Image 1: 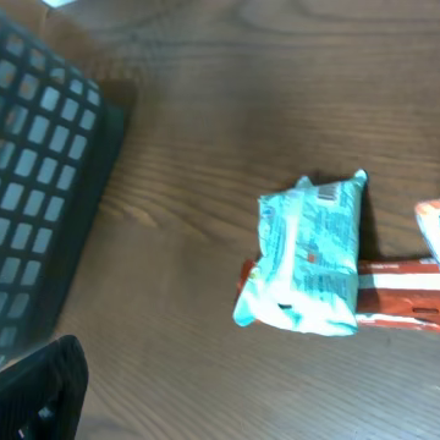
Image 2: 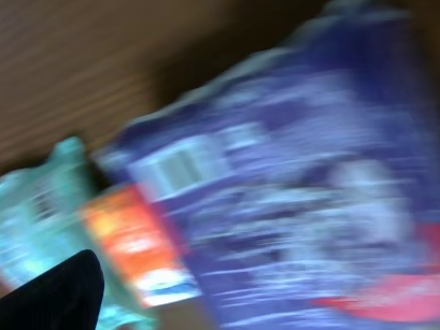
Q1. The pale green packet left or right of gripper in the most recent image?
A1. Left

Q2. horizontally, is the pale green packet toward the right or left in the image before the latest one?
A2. Right

